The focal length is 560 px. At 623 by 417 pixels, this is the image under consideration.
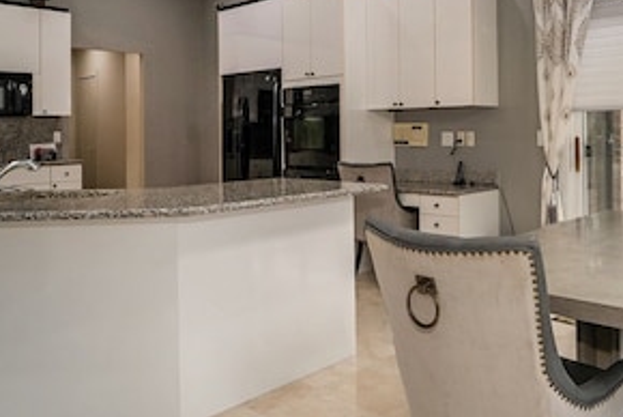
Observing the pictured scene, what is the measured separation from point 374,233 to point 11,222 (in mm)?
1650

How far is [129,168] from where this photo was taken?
255 inches

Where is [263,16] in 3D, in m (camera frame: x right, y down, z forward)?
(-0.40, -1.74, 5.05)

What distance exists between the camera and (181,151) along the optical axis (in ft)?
21.9

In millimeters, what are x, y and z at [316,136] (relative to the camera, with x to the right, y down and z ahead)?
(81, -605, 4683)

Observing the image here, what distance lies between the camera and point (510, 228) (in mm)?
4077

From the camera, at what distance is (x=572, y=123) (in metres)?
3.57

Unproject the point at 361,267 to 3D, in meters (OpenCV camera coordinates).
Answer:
(0.48, 0.48, 4.91)

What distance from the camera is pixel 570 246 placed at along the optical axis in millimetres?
2032

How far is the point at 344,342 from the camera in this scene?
10.2ft

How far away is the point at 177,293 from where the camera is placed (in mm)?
2501

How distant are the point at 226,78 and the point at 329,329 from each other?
128 inches

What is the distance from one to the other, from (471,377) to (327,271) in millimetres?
1692

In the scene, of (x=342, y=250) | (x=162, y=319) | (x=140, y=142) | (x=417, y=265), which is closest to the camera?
(x=417, y=265)

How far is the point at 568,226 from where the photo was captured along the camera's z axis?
7.91 ft

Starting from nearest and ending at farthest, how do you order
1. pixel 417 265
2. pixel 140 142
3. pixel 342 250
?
pixel 417 265 < pixel 342 250 < pixel 140 142

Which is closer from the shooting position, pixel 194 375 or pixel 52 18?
pixel 194 375

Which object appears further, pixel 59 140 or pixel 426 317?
pixel 59 140

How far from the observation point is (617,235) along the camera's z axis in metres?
2.18

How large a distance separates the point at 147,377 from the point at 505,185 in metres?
2.66

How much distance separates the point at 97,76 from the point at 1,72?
56.7 inches

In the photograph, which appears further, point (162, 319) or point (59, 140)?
point (59, 140)

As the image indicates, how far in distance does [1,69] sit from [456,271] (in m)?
5.19
